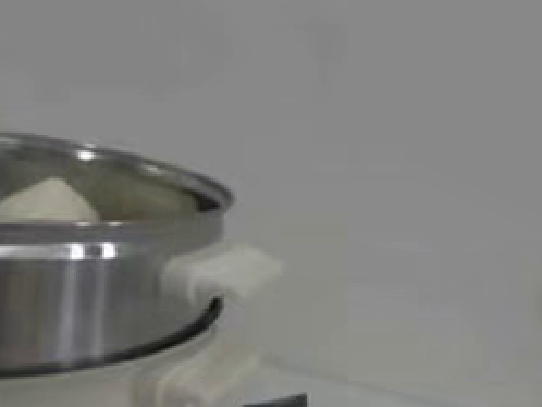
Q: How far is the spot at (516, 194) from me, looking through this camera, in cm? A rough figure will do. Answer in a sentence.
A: The spot at (516, 194) sits about 67 cm away.
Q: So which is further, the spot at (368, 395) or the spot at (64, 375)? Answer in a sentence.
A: The farther one is the spot at (368, 395).
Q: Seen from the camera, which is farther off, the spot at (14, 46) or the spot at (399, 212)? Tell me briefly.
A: Farther: the spot at (14, 46)
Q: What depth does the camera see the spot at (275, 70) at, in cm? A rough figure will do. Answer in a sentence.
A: Its depth is about 76 cm.
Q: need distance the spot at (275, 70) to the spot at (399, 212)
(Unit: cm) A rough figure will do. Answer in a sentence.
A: I'd say 19 cm.
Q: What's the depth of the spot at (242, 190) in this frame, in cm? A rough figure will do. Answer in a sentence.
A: I'd estimate 77 cm.
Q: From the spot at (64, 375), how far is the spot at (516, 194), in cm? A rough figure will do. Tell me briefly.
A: Somewhere around 46 cm.
